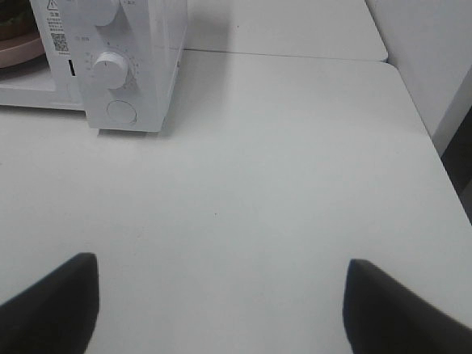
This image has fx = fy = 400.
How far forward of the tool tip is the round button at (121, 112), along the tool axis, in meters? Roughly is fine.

0.40

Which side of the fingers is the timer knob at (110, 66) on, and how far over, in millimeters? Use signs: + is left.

118

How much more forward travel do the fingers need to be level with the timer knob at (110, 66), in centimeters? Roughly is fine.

35

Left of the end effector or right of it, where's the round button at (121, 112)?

left

